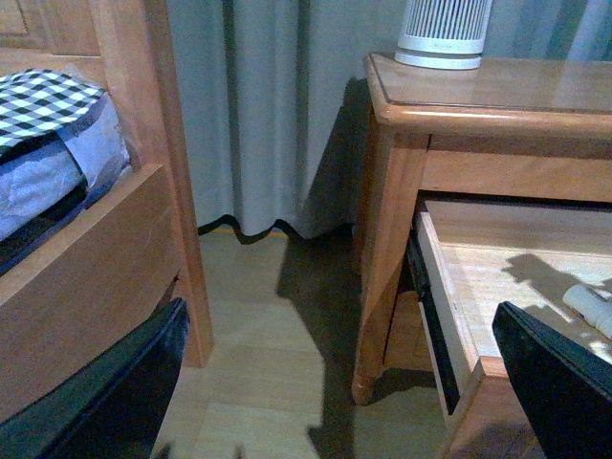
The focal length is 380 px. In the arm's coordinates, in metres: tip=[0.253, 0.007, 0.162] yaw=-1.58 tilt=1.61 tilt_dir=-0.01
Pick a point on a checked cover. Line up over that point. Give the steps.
Checked cover: pixel (41, 100)
Spot straight below the gripper: below the image
Gap right in the image ≈ -0.266 m
Gap up in the image ≈ 0.307 m
Image right, in the arm's axes = (cos(yaw), sin(yaw)) = (cos(-1.58), sin(-1.58)) = (-0.009, -1.000)
Image up, in the arm's axes = (-sin(yaw), cos(yaw)) = (1.000, -0.009)
Move = gap right · image right + gap up · image up = -0.266 · (-0.009, -1.000) + 0.307 · (1.000, -0.009) = (0.309, 0.263) m
Target = tip + move = (0.253, 0.007) + (0.309, 0.263) = (0.562, 0.270) m
Length of the move = √(0.309² + 0.263²) = 0.406 m
Lined up before the move (within 0.02 m)? 0.406 ≥ 0.02, so no
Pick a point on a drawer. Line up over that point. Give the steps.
Drawer: pixel (479, 253)
Spot straight below the gripper: below the image
Gap right in the image ≈ 0.166 m
Gap up in the image ≈ 0.242 m
Image right, in the arm's axes = (cos(yaw), sin(yaw)) = (cos(-1.58), sin(-1.58)) = (-0.009, -1.000)
Image up, in the arm's axes = (-sin(yaw), cos(yaw)) = (1.000, -0.009)
Move = gap right · image right + gap up · image up = 0.166 · (-0.009, -1.000) + 0.242 · (1.000, -0.009) = (0.241, -0.168) m
Target = tip + move = (0.253, 0.007) + (0.241, -0.168) = (0.494, -0.161) m
Length of the move = √(0.241² + (-0.168)²) = 0.294 m
Lined up before the move (within 0.02 m)? 0.294 ≥ 0.02, so no
